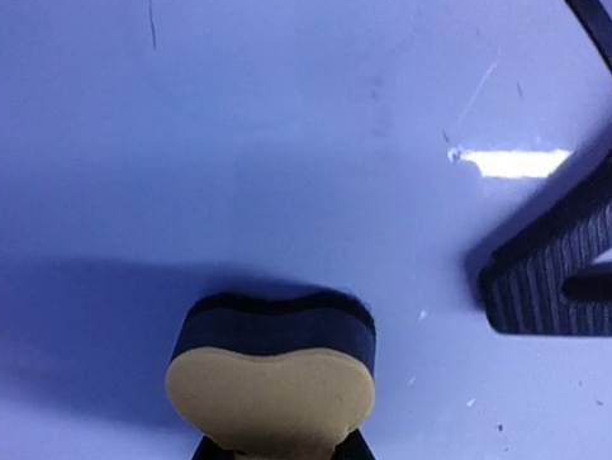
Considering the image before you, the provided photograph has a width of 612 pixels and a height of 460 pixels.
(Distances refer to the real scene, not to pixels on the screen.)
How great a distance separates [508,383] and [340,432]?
0.04m

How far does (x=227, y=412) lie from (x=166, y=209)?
3.8 cm

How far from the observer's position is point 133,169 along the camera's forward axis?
7.4 centimetres

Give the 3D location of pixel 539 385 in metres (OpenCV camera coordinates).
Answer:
(0.057, 0.037, 0.094)

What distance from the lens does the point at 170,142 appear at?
0.07 meters

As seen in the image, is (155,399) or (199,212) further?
(155,399)

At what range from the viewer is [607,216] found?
0.07 m

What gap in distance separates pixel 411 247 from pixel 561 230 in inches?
1.09

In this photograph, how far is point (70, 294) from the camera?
90 mm

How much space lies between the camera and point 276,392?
2.83 inches

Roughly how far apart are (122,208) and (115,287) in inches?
0.77

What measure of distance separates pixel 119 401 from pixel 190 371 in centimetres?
5.2

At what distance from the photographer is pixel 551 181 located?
0.234ft

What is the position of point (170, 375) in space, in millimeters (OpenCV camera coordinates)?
(-23, 26, 73)

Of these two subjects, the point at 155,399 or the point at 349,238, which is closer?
the point at 349,238

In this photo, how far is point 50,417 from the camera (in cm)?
12.0

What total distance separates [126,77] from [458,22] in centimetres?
5.4

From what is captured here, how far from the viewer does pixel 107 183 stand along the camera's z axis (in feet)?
0.25

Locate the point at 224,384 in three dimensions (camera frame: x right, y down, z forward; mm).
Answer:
(-13, 26, 72)

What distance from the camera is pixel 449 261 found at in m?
0.08
